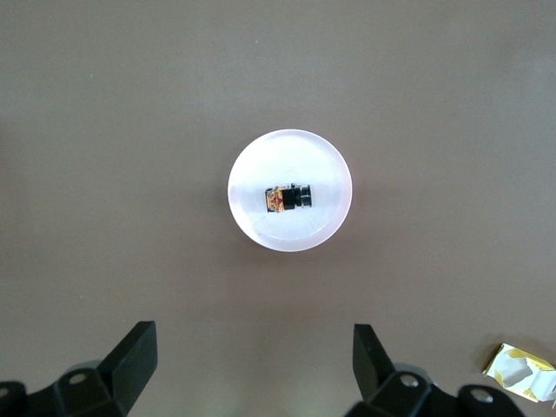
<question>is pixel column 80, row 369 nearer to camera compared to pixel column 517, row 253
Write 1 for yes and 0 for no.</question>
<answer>1</answer>
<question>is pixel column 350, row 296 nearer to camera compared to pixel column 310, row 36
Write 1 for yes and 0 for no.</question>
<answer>0</answer>
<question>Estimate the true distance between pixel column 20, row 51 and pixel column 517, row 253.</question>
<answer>About 81.3 centimetres.</answer>
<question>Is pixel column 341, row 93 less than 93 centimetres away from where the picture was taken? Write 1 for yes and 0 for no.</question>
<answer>1</answer>
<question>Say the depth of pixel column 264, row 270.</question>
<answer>About 54.8 centimetres.</answer>
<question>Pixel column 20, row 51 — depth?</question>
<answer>About 46.7 centimetres.</answer>
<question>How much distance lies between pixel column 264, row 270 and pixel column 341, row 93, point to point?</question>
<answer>About 29.8 centimetres.</answer>
